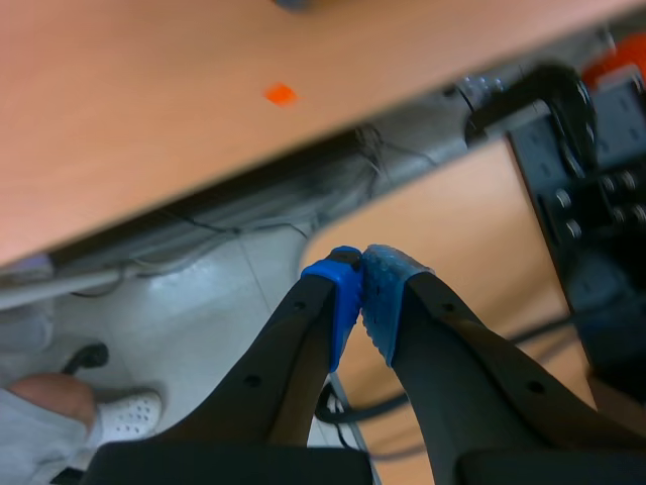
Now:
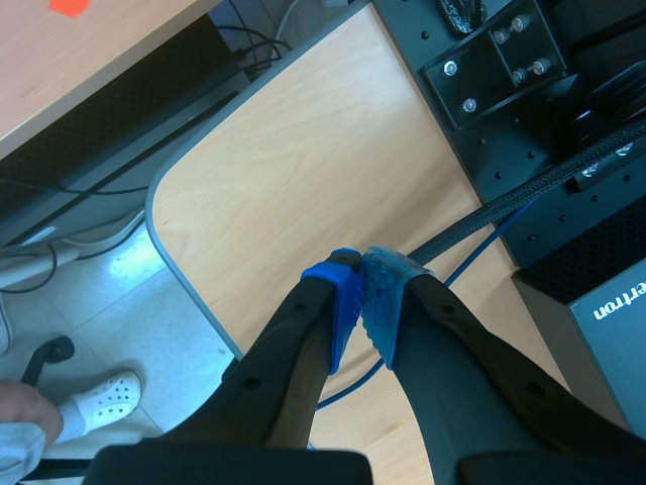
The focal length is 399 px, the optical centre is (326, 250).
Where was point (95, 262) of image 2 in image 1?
[152, 282]
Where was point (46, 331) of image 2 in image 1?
[88, 337]
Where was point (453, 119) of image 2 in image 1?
[559, 237]
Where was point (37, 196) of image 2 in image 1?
[169, 222]
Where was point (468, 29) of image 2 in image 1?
[582, 173]
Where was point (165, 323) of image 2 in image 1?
[199, 353]
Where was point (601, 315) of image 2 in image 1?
out of view
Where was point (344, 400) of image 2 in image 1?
[420, 457]
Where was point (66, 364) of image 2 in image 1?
[97, 371]
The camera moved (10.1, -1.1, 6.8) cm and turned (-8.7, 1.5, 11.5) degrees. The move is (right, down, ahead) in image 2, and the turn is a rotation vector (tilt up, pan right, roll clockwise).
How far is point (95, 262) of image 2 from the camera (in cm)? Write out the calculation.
Same point in image 1: (152, 282)
Lens distortion: small
Without the rotation = (152, 282) rotated by (8.7, -1.5, -11.5) degrees = (145, 257)
Disparity in x = 145 − 95 = 50 px
Pixels from centre = 145 − 326 = -181 px
Depth = (focal length × move right − pixels from centre × move ahead) ÷ disparity = (399 × 10.1 − (-181) × 6.8) ÷ 50 = (4029.9 − (-1230.8)) ÷ 50 = 5260.7 ÷ 50 = 105.2 cm
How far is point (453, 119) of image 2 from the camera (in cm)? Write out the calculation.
Same point in image 1: (559, 237)
Lens distortion: small
Without the rotation = (559, 237) rotated by (8.7, -1.5, -11.5) degrees = (538, 131)
Disparity in x = 538 − 453 = 85 px
Pixels from centre = 538 − 326 = 212 px
Depth = (focal length × move right − pixels from centre × move ahead) ÷ disparity = (399 × 10.1 − 212 × 6.8) ÷ 85 = (4029.9 − 1441.6) ÷ 85 = 2588.3 ÷ 85 = 30.5 cm
